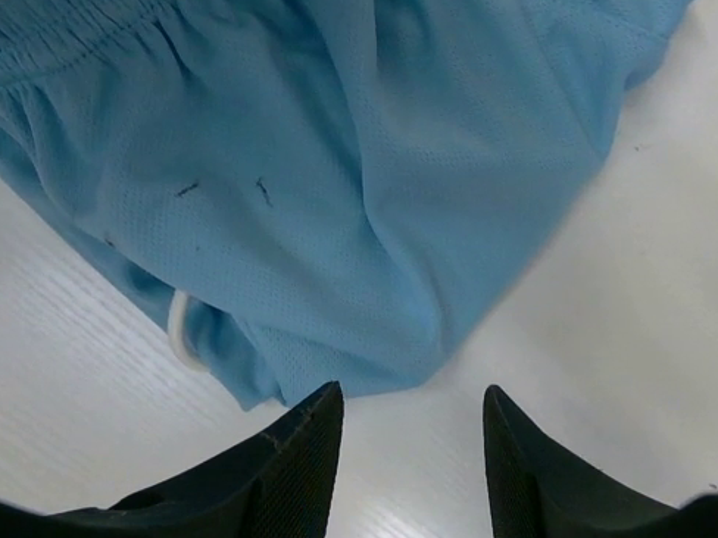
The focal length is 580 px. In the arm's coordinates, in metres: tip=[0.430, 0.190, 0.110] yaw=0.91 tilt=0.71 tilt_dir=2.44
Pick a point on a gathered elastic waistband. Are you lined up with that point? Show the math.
Gathered elastic waistband: at (19, 27)
Where the gripper would land, going straight down: (413, 347)
Error right in the image ~ -0.107 m
Error up in the image ~ 0.097 m
Image right, in the arm's axes = (cos(yaw), sin(yaw)) = (cos(0.91), sin(0.91)) = (0.614, 0.790)
Image up, in the arm's axes = (-sin(yaw), cos(yaw)) = (-0.790, 0.614)
Move = error right * image right + error up * image up = -0.107 * (0.614, 0.790) + 0.097 * (-0.790, 0.614) = (-0.142, -0.025) m
Target = tip + move = (0.430, 0.190) + (-0.142, -0.025) = (0.288, 0.165) m
Length of the move = sqrt((-0.142)**2 + (-0.025)**2) = 0.144 m
Lined up (within 0.02 m)? 0.144 >= 0.02, so no
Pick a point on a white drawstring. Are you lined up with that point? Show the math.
White drawstring: at (183, 350)
Where the gripper would land, going straight down: (413, 347)
Error right in the image ~ -0.081 m
Error up in the image ~ 0.000 m
Image right, in the arm's axes = (cos(yaw), sin(yaw)) = (cos(0.91), sin(0.91)) = (0.614, 0.790)
Image up, in the arm's axes = (-sin(yaw), cos(yaw)) = (-0.790, 0.614)
Move = error right * image right + error up * image up = -0.081 * (0.614, 0.790) + 0.000 * (-0.790, 0.614) = (-0.050, -0.064) m
Target = tip + move = (0.430, 0.190) + (-0.050, -0.064) = (0.380, 0.126) m
Length of the move = sqrt((-0.050)**2 + (-0.064)**2) = 0.081 m
Lined up (within 0.02 m)? 0.081 >= 0.02, so no
